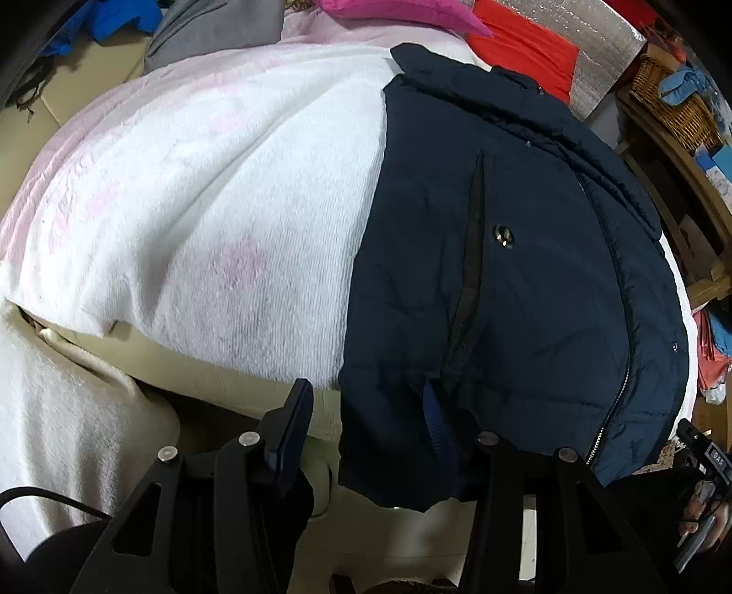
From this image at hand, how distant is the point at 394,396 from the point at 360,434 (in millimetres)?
23

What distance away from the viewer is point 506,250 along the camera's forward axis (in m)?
0.14

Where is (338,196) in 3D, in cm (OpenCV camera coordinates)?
(-1.6, -7.1, 15.9)

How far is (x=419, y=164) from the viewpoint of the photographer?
15.5cm

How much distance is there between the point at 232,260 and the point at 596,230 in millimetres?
289

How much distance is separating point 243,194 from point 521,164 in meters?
0.22

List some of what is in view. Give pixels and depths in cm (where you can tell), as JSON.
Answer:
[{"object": "grey garment", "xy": [215, 32]}, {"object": "white fleece blanket", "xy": [206, 205], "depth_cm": 14.2}, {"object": "wicker basket", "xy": [685, 122]}, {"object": "navy padded jacket", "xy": [526, 274], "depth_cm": 14.1}, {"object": "pink cushion", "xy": [398, 12]}]

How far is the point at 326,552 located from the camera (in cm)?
40.0

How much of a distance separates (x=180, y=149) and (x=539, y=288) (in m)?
0.27

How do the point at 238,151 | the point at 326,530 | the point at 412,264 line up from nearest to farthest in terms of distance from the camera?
the point at 412,264, the point at 238,151, the point at 326,530

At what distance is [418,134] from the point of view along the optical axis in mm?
170

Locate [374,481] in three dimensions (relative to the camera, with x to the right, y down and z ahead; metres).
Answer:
(0.004, 0.080, 0.116)

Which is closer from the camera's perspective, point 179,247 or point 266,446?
point 266,446

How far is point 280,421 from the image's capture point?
8.3cm

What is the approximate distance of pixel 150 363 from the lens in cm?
15.1

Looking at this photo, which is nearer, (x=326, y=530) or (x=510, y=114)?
(x=510, y=114)

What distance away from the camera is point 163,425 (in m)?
0.18

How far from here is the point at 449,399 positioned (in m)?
0.10
